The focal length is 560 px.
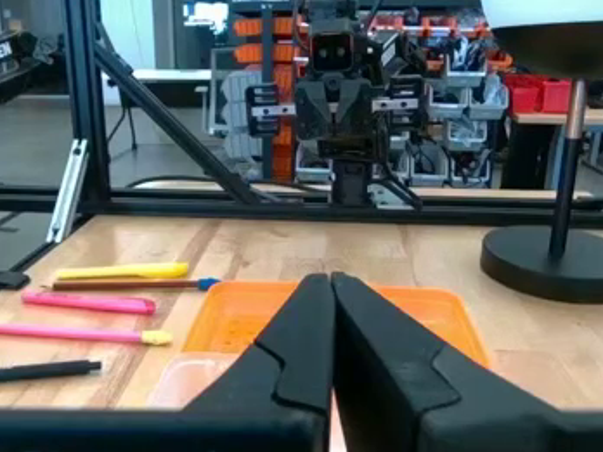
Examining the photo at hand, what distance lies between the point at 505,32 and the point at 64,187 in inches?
21.65

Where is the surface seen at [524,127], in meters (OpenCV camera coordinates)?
(0.933, -0.419, 2.383)

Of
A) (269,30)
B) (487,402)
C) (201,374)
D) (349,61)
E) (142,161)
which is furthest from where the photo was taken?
(142,161)

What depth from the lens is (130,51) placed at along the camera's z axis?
478.6 centimetres

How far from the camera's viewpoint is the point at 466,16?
2.181 metres

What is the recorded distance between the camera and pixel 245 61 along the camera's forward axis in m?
2.632

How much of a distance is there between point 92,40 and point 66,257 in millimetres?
284

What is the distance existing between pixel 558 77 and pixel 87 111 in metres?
0.564

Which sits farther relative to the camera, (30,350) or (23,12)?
(23,12)

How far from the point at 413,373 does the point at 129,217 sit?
0.738 m

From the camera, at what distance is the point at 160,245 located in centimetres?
66.8

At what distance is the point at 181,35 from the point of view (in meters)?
4.752

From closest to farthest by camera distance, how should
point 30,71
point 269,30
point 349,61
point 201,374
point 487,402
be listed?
point 487,402, point 201,374, point 349,61, point 30,71, point 269,30

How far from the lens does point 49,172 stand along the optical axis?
301.7 centimetres

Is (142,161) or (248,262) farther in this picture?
(142,161)

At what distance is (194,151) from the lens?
0.747m

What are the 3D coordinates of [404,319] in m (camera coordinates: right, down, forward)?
(0.015, 0.014, 0.084)

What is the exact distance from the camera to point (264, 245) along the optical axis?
0.675m

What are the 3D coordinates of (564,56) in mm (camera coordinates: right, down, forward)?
(238, -155, 513)

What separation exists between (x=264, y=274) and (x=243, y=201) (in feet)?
0.638

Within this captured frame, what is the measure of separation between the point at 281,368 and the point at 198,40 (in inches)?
198.85

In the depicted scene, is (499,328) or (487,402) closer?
(487,402)

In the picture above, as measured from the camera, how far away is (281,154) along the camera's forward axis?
258.2cm
